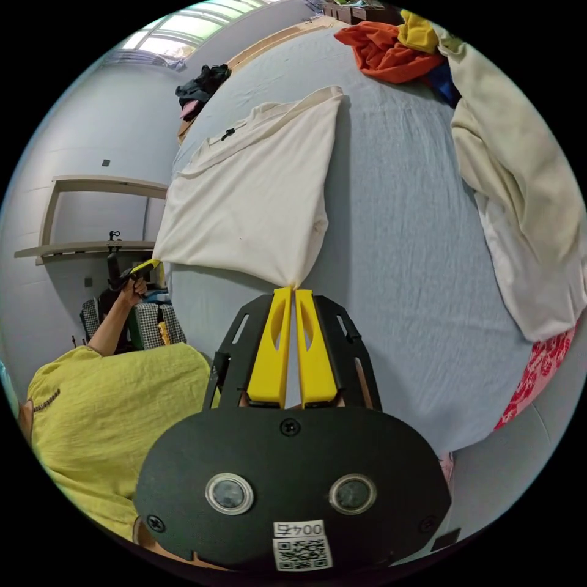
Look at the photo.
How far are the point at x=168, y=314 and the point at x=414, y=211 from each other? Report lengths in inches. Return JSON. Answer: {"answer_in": 71}
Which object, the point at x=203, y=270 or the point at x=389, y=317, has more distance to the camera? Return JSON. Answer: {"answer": "point at x=203, y=270"}
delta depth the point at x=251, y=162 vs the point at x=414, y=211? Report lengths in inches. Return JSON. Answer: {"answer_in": 5}
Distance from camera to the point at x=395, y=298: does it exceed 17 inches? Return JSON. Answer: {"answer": false}
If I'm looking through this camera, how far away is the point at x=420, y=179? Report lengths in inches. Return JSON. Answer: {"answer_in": 7}
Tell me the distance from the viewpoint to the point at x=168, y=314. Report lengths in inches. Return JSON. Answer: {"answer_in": 53}
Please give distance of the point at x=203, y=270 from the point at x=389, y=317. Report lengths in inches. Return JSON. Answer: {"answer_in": 18}
